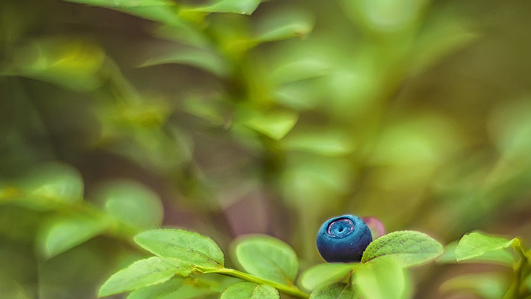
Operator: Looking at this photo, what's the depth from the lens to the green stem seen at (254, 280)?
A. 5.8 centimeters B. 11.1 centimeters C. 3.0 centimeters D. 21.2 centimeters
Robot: B
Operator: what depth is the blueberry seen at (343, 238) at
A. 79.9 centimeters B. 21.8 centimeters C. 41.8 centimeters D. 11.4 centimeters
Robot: D
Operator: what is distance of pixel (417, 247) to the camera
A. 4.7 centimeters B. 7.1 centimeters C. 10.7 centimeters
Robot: C
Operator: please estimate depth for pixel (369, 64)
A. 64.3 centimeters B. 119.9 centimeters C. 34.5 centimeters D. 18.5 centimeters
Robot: D
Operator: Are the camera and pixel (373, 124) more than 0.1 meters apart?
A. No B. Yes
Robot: B
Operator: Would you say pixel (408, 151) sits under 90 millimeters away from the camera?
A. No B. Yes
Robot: A
